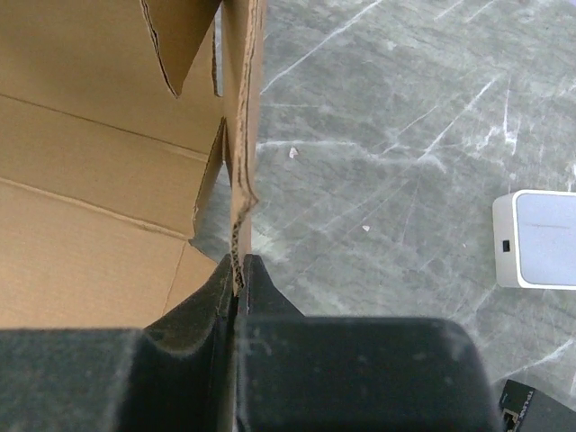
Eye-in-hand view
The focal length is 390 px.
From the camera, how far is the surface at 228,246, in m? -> 0.273 m
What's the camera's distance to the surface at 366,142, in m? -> 0.301 m
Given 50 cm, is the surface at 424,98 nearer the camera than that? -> yes
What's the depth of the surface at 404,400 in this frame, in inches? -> 1.2 in
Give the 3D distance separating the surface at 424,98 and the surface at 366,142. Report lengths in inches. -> 2.4 in
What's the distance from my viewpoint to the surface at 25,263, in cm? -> 24.1 cm
